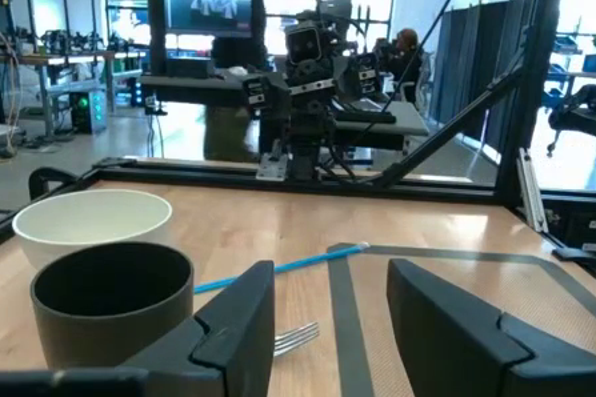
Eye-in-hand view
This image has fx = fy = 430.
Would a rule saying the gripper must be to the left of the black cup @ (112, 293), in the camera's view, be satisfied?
No.
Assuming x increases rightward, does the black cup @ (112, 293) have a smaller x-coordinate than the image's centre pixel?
Yes.
